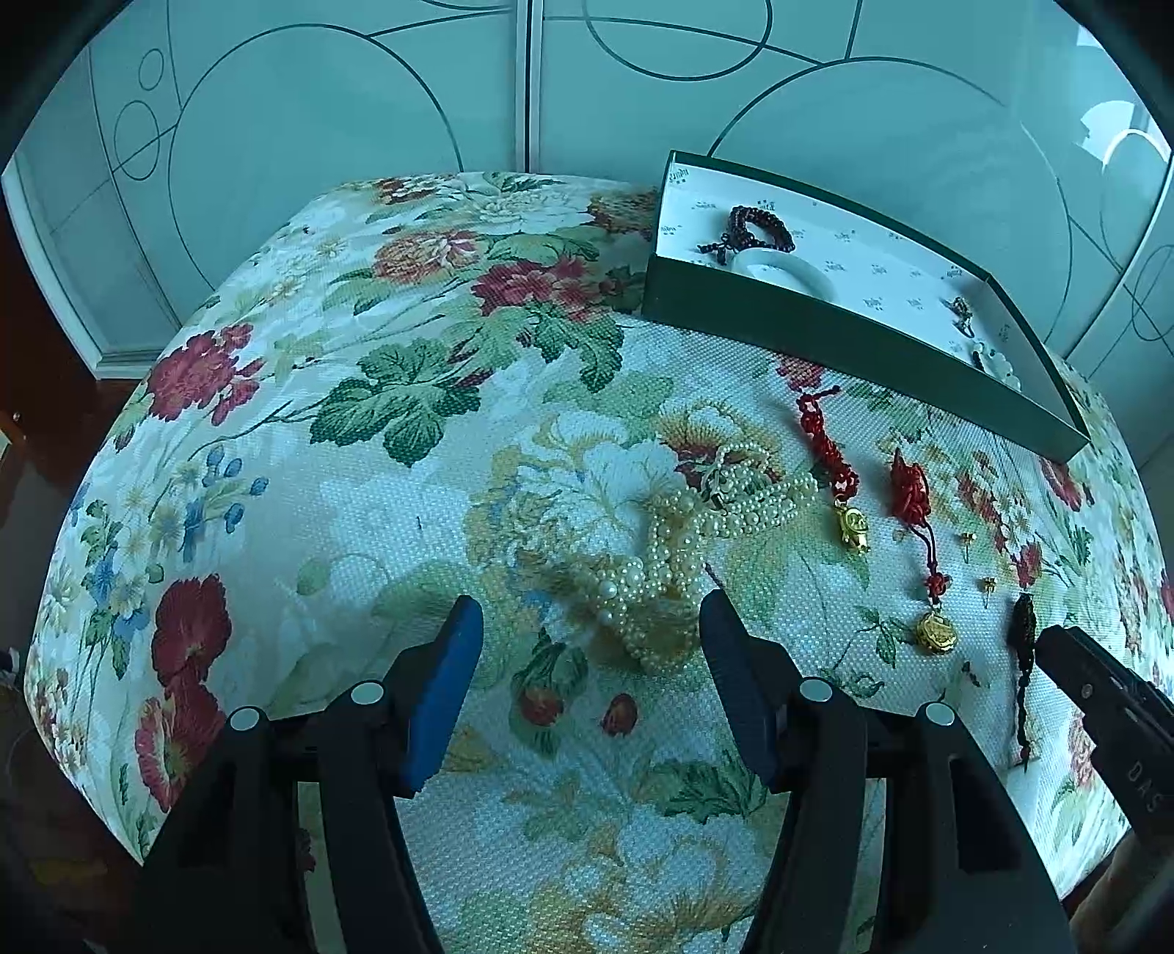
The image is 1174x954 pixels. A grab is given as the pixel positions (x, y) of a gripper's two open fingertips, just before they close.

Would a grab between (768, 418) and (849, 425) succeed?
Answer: Yes

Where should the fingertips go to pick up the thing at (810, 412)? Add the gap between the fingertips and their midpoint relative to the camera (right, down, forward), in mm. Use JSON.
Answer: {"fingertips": [[776, 371], [878, 545]], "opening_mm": 89, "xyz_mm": [96, -17, 166]}

